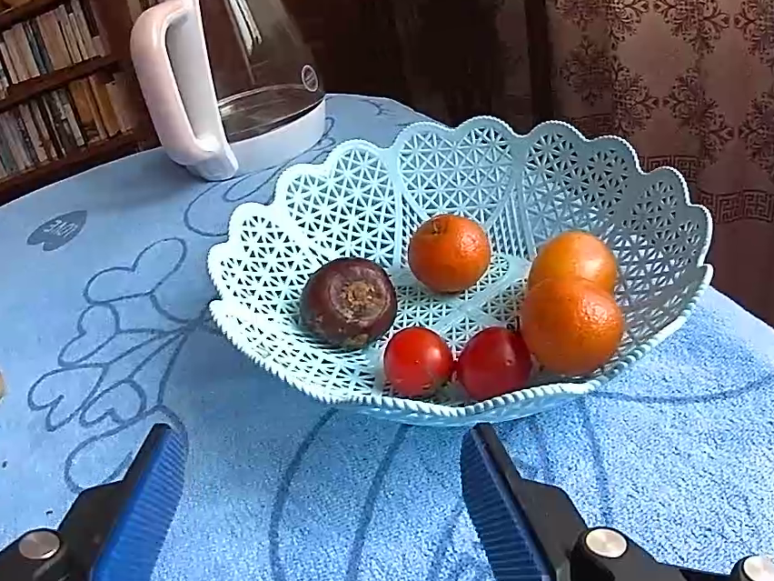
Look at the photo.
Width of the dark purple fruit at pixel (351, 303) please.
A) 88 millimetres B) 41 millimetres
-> B
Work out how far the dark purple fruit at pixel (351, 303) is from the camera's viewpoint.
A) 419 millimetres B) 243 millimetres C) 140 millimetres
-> B
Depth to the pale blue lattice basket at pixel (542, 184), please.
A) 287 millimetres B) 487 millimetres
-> A
